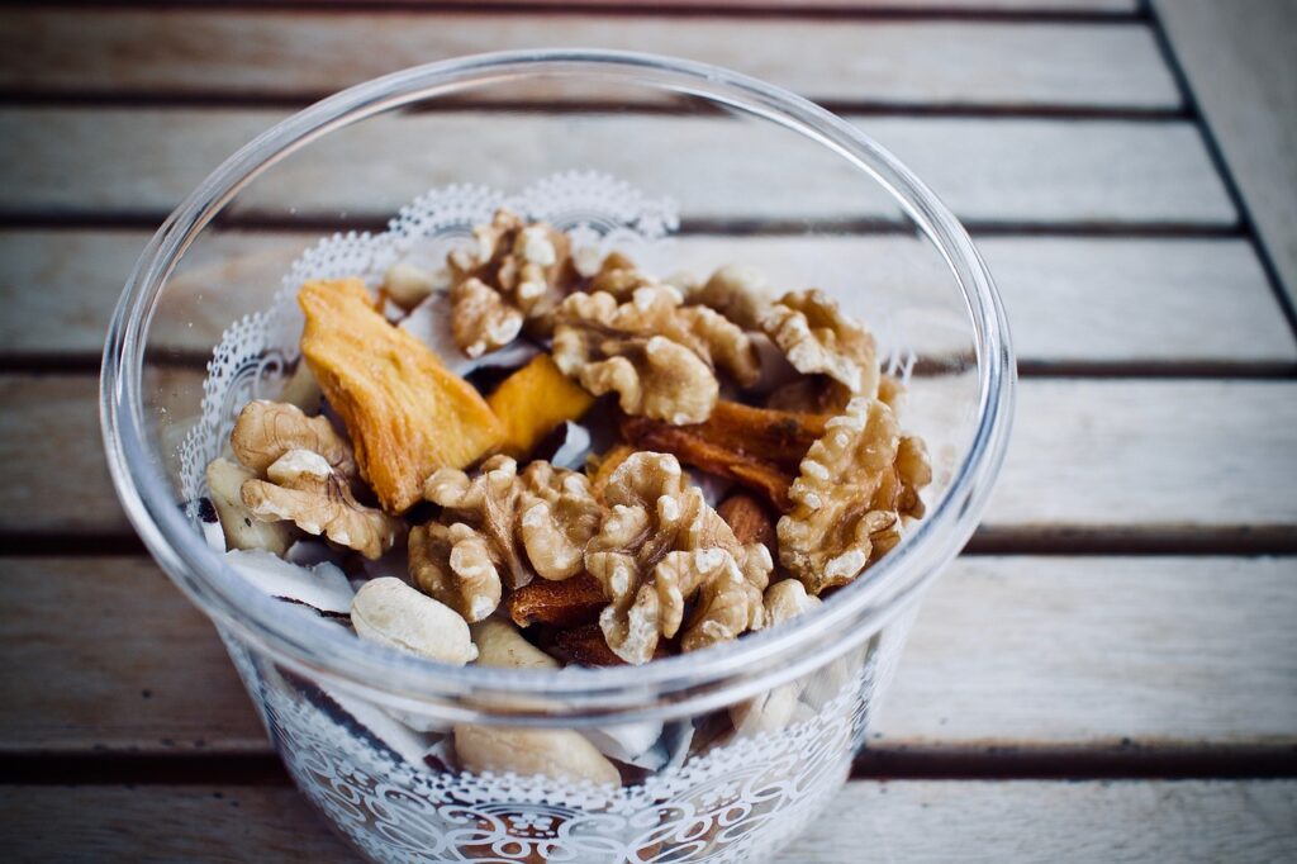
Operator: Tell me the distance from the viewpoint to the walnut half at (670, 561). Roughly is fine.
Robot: 22 centimetres
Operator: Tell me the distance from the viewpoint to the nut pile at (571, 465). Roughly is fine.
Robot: 25 centimetres
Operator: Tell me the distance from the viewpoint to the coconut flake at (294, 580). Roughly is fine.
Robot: 23 centimetres
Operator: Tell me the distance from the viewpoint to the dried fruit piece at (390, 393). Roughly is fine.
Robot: 24 centimetres
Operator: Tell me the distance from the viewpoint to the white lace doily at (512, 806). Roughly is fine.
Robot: 21 centimetres
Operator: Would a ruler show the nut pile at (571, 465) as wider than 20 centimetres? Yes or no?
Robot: no
